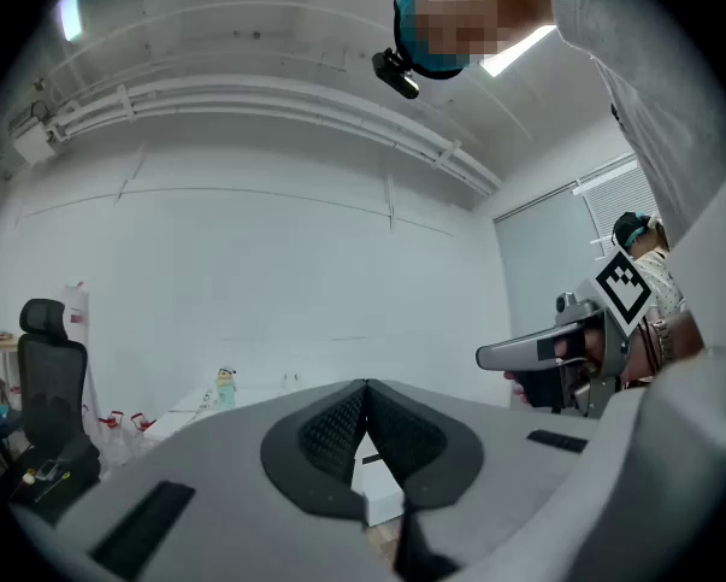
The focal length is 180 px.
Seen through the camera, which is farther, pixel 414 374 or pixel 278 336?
pixel 414 374

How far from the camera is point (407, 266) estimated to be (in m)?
1.53

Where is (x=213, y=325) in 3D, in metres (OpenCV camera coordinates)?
(-0.908, 0.210, 0.914)

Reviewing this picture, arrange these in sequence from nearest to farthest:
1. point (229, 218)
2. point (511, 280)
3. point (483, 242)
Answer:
point (229, 218), point (511, 280), point (483, 242)

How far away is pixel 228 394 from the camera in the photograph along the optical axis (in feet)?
1.95

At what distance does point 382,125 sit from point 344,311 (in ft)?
4.99

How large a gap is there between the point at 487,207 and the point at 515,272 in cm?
86.4

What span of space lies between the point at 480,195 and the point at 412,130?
1290 mm

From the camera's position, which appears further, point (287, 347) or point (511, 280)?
point (511, 280)

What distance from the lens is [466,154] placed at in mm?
1348

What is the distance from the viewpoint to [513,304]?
5.186 feet

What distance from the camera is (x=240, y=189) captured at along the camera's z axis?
1.10 m

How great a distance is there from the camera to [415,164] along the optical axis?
6.159 feet

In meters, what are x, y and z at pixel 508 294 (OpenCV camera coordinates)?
(1.560, 0.035, 1.636)

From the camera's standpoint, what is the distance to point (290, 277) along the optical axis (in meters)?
1.15

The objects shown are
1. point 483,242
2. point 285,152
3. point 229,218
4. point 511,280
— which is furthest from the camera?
point 483,242

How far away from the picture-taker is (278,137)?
1.28 m

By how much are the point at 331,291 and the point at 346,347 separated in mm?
404

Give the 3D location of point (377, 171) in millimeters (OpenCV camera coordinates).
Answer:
(142, -1187, 1616)

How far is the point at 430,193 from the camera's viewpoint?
6.085 feet

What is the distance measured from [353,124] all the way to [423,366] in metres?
2.06

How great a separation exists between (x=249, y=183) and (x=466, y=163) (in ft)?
6.39
